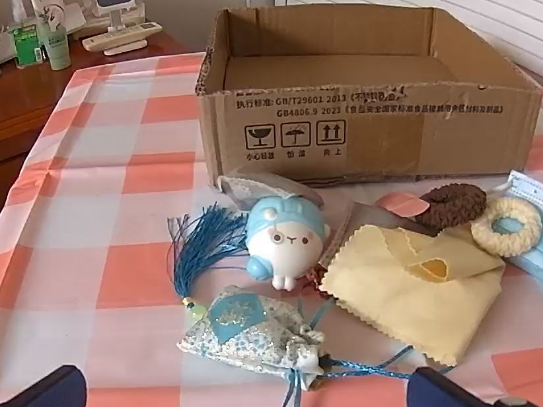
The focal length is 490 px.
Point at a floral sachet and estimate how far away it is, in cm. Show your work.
Pixel: (249, 332)
Endpoints: (244, 369), (267, 297)
Apparent span = sqrt((267 - 244)^2 + (369 - 297)^2) = 76 px
Physical span: about 4.0 cm
Distance = focal length * physical span / apparent span = 490 * 4.0 / 76 = 25.8 cm
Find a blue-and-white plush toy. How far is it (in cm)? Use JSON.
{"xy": [287, 240], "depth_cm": 26.9}
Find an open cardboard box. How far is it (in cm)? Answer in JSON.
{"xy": [368, 131], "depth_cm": 32.9}
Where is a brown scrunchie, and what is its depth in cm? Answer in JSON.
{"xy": [451, 203], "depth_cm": 27.9}
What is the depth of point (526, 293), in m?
0.273
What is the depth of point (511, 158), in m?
0.342
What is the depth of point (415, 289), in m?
0.253
